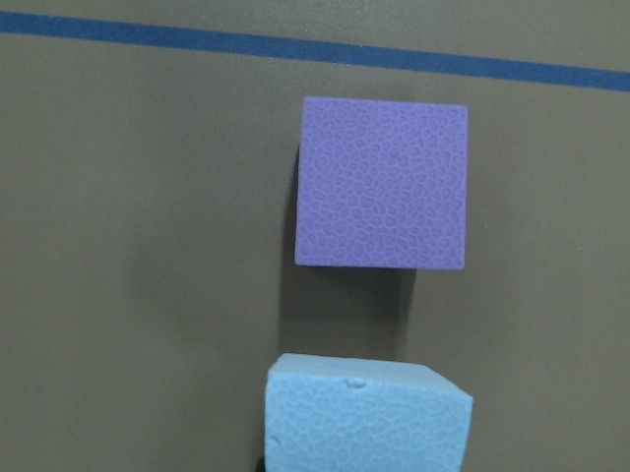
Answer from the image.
What's the distance to the purple block from the camera position? Measure in inches.
=> 6
Let me know whether the purple block exceeds 1 inch in width. (yes/no)
=> yes
